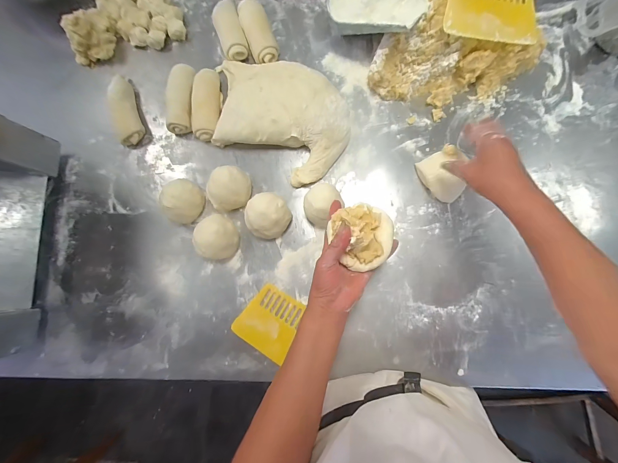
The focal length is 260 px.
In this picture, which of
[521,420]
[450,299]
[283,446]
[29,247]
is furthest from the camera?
[521,420]

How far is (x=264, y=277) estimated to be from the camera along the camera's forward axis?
52.2 cm

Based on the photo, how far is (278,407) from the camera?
32.9 centimetres

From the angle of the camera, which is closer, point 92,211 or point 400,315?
point 400,315

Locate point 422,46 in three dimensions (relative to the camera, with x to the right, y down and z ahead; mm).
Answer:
(210, -343, 488)

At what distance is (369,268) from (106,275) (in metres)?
0.543

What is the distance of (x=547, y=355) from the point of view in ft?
1.439

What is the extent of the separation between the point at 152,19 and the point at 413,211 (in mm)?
702

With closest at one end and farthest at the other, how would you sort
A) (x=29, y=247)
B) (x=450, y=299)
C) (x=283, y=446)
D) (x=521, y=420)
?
(x=283, y=446)
(x=450, y=299)
(x=29, y=247)
(x=521, y=420)

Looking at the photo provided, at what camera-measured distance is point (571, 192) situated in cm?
47.5

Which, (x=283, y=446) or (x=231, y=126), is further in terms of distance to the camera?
(x=231, y=126)

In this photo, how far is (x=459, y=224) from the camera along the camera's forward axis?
0.495m

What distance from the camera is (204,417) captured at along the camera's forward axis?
4.531ft

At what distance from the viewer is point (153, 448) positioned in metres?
1.296

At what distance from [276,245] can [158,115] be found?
15.74 inches

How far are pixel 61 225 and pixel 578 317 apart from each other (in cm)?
89.5

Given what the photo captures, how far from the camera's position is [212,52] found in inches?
23.39

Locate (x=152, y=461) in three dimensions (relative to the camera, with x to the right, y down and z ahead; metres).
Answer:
(-0.762, 1.126, 1.288)

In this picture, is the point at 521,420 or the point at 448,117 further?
the point at 521,420

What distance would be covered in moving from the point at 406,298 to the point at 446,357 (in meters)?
0.118

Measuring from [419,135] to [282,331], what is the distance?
0.468 metres

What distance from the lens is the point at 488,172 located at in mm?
356

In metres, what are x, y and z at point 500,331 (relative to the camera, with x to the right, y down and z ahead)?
(0.335, 0.175, 0.460)
